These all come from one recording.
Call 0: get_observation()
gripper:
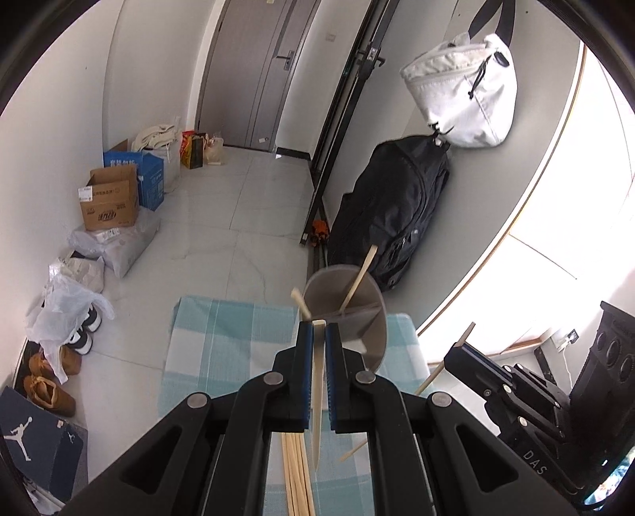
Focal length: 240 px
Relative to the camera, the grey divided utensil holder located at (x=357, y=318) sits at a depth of 27.5 centimetres.
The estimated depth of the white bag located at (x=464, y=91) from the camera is 27.3 centimetres.
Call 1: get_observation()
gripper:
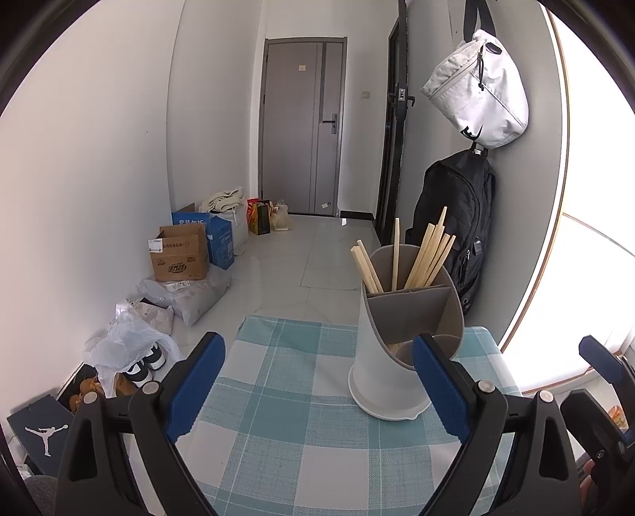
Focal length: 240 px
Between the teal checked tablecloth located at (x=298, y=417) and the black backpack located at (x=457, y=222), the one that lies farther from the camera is the black backpack.
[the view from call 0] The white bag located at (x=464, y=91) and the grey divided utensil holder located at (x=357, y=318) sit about 41.3 centimetres from each other.
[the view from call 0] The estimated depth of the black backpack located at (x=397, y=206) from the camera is 48.4 centimetres.
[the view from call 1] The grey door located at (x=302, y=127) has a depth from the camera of 210.0 centimetres.
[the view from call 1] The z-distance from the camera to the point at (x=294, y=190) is 243.1 centimetres.
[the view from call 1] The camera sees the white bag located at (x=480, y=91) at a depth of 29.1 centimetres.
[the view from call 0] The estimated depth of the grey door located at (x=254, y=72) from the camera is 160.3 centimetres.
